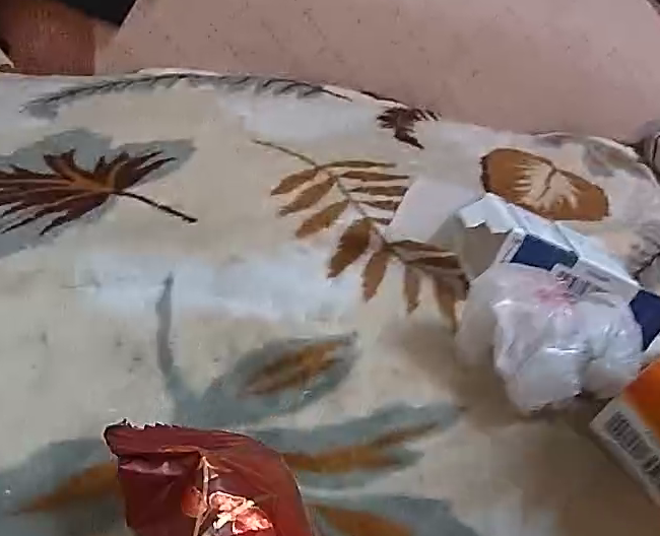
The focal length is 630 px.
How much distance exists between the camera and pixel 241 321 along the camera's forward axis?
0.21 meters

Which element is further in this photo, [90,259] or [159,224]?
[159,224]

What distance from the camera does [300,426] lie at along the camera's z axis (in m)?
0.18

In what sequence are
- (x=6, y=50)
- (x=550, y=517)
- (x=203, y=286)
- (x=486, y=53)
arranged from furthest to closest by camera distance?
(x=486, y=53) → (x=6, y=50) → (x=203, y=286) → (x=550, y=517)

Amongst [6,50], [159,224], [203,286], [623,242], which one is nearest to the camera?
[203,286]

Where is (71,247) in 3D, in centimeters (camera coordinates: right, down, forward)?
(-9.8, -1.1, 22.7)

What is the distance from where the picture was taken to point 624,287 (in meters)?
0.26

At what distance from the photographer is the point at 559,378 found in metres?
0.20

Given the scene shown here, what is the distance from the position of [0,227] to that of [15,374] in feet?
0.29

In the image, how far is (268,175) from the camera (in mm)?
322

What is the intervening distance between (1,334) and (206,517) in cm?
11.6

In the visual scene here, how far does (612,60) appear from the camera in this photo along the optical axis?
609 mm

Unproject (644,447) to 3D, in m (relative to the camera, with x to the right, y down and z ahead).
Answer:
(0.120, 0.060, 0.208)

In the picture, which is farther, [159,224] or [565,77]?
[565,77]

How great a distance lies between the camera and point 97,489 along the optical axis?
0.474ft

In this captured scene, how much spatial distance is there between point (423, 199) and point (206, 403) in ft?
0.43

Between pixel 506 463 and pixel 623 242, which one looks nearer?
pixel 506 463

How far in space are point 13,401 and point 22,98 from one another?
0.27 meters

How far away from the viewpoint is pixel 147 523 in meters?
0.11

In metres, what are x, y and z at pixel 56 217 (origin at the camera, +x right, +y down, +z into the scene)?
(-0.112, -0.025, 0.244)

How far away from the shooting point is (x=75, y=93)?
1.258 ft

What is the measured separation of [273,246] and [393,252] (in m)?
0.06

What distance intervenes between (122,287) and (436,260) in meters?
0.15
